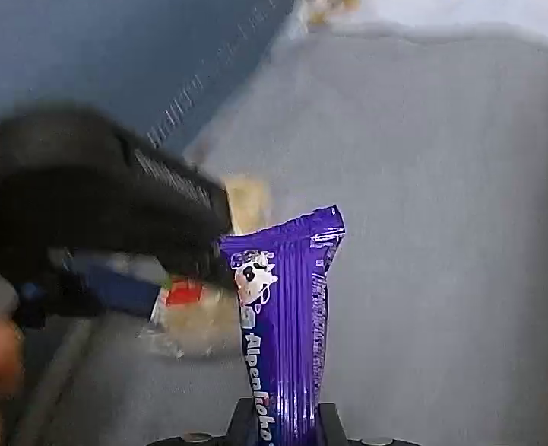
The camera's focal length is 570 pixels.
distance from camera to the spot at pixel (160, 245) (cm)?
Roughly 18.1 centimeters from the viewpoint.
Can you tell how far the spot at pixel (71, 369) is from the camera (cm)?
It's roughly 29.8 centimeters from the lens.
Tell me which of the spot at pixel (118, 353) and the spot at pixel (171, 46) is more distant from the lens.
The spot at pixel (171, 46) is more distant.
How far from the camera would you say the spot at pixel (194, 302) is (cm)?
Maybe 24.4 centimeters.
